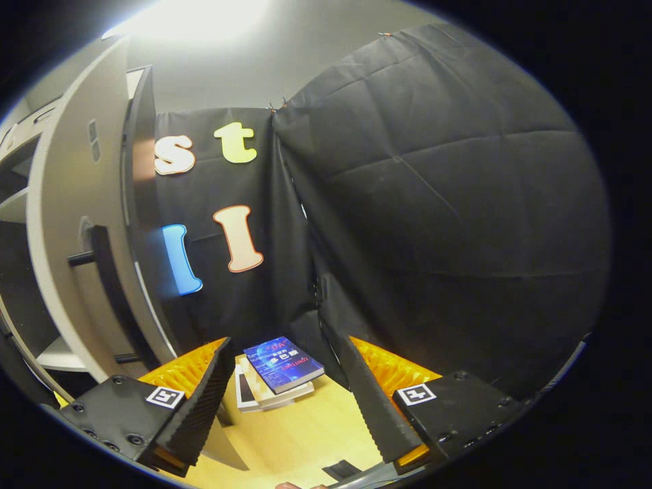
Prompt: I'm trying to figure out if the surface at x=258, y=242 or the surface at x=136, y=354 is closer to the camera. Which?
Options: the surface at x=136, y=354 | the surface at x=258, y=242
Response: the surface at x=136, y=354

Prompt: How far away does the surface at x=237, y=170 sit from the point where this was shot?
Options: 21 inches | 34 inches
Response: 34 inches

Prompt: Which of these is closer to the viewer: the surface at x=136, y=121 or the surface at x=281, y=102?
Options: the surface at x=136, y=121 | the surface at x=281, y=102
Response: the surface at x=136, y=121

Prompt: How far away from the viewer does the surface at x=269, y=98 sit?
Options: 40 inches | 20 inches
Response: 40 inches

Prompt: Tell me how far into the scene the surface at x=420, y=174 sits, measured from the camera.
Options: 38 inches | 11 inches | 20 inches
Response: 20 inches

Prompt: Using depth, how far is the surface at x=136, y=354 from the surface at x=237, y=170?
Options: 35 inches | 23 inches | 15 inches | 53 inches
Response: 35 inches

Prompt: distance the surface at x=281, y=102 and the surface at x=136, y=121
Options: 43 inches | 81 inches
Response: 43 inches

